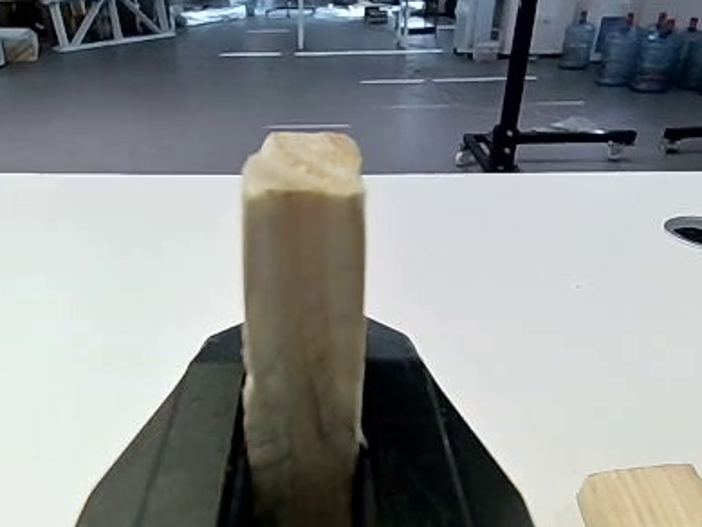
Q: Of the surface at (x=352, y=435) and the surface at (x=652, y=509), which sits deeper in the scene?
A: The surface at (x=652, y=509).
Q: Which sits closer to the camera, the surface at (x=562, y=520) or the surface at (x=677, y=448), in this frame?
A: The surface at (x=562, y=520).
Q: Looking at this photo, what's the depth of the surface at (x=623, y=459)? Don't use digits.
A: Twenty-one centimetres.
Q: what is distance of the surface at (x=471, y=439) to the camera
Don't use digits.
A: Six centimetres.
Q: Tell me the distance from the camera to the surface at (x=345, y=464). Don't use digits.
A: Six centimetres.
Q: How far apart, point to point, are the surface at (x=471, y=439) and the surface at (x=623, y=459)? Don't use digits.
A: Eighteen centimetres.
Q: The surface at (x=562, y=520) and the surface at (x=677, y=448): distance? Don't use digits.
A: Six centimetres.
